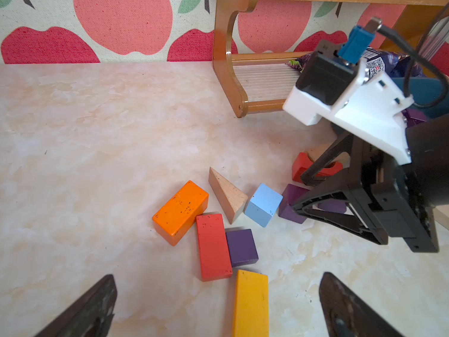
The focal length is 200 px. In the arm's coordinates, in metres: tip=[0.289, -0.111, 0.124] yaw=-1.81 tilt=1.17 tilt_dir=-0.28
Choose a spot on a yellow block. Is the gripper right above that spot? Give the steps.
Yellow block: pixel (250, 310)
Where the gripper would land: (204, 313)
Gap right in the picture ≈ 0.040 m
Gap up in the picture ≈ 0.000 m
Picture right, in the arm's axes = (cos(yaw), sin(yaw)) = (cos(-1.81), sin(-1.81)) = (-0.237, -0.972)
Picture up, in the arm's axes = (-sin(yaw), cos(yaw)) = (0.972, -0.237)
Move = gap right * picture right + gap up * picture up = 0.040 * (-0.237, -0.972) + 0.000 * (0.972, -0.237) = (-0.009, -0.039) m
Target = tip + move = (0.289, -0.111) + (-0.009, -0.039) = (0.280, -0.150) m
Distance to move = sqrt((-0.009)^2 + (-0.039)^2) = 0.040 m
Lined up (within 0.02 m)? 0.040 >= 0.02, so no
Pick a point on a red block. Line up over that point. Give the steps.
Red block: pixel (213, 246)
Where the gripper would land: (204, 313)
Gap right in the picture ≈ 0.007 m
Gap up in the picture ≈ 0.051 m
Picture right, in the arm's axes = (cos(yaw), sin(yaw)) = (cos(-1.81), sin(-1.81)) = (-0.237, -0.972)
Picture up, in the arm's axes = (-sin(yaw), cos(yaw)) = (0.972, -0.237)
Move = gap right * picture right + gap up * picture up = 0.007 * (-0.237, -0.972) + 0.051 * (0.972, -0.237) = (0.048, -0.019) m
Target = tip + move = (0.289, -0.111) + (0.048, -0.019) = (0.337, -0.130) m
Distance to move = sqrt(0.048^2 + (-0.019)^2) = 0.052 m
Lined up to begin with (within 0.02 m)? 0.052 >= 0.02, so no
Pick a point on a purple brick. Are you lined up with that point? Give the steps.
Purple brick: pixel (292, 204)
Where the gripper would land: (204, 313)
Gap right in the picture ≈ 0.094 m
Gap up in the picture ≈ 0.091 m
Picture right, in the arm's axes = (cos(yaw), sin(yaw)) = (cos(-1.81), sin(-1.81)) = (-0.237, -0.972)
Picture up, in the arm's axes = (-sin(yaw), cos(yaw)) = (0.972, -0.237)
Move = gap right * picture right + gap up * picture up = 0.094 * (-0.237, -0.972) + 0.091 * (0.972, -0.237) = (0.066, -0.113) m
Target = tip + move = (0.289, -0.111) + (0.066, -0.113) = (0.355, -0.224) m
Distance to move = sqrt(0.066^2 + (-0.113)^2) = 0.131 m
Lined up (within 0.02 m)? 0.131 >= 0.02, so no
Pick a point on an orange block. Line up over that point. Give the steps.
Orange block: pixel (180, 210)
Where the gripper would land: (204, 313)
Gap right in the picture ≈ -0.028 m
Gap up in the picture ≈ 0.080 m
Picture right, in the arm's axes = (cos(yaw), sin(yaw)) = (cos(-1.81), sin(-1.81)) = (-0.237, -0.972)
Picture up, in the arm's axes = (-sin(yaw), cos(yaw)) = (0.972, -0.237)
Move = gap right * picture right + gap up * picture up = -0.028 * (-0.237, -0.972) + 0.080 * (0.972, -0.237) = (0.084, 0.008) m
Target = tip + move = (0.289, -0.111) + (0.084, 0.008) = (0.373, -0.103) m
Distance to move = sqrt(0.084^2 + 0.008^2) = 0.084 m
Lined up to begin with (within 0.02 m)? 0.084 >= 0.02, so no
